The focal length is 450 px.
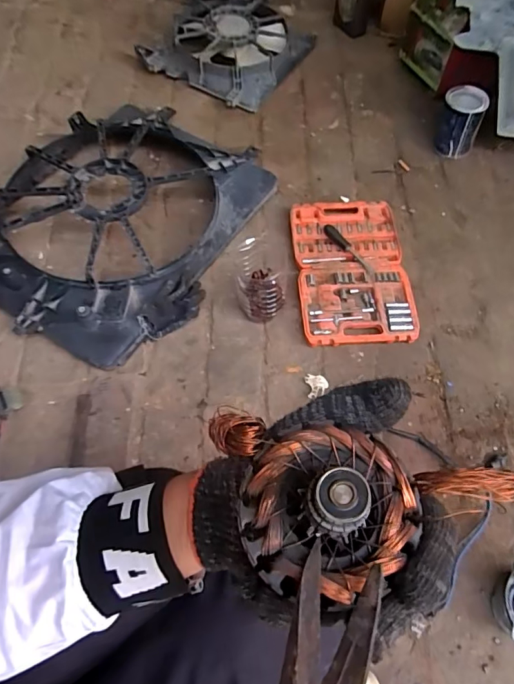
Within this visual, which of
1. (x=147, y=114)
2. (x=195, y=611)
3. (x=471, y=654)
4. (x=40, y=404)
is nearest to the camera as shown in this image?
(x=195, y=611)

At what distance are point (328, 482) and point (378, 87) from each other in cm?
145.7

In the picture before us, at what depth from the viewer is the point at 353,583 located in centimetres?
17.2

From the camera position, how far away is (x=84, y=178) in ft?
3.57

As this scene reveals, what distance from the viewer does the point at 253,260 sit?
3.259ft

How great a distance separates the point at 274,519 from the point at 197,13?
1594 mm

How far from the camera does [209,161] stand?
113.4cm

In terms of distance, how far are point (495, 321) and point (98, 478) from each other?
92.9cm

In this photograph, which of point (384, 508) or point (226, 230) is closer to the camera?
point (384, 508)

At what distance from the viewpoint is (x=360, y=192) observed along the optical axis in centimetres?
118.8

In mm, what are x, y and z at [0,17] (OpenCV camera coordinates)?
(-776, -988, 1564)

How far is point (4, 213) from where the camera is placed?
1104 mm

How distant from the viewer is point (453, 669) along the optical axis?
0.66 metres

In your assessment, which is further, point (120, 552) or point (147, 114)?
point (147, 114)

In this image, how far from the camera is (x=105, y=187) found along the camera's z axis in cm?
118.0

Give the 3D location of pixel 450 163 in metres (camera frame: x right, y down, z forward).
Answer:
(0.516, -0.462, 1.197)

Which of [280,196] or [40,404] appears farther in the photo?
[280,196]

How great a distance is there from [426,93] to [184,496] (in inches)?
56.44

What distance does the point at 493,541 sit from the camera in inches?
29.45

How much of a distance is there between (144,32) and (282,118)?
520 mm

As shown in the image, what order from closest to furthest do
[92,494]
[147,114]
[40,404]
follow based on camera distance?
[92,494] → [40,404] → [147,114]

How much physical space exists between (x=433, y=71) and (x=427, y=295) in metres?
0.70

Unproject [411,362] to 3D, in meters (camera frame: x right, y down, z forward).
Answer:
(0.330, 0.049, 0.927)
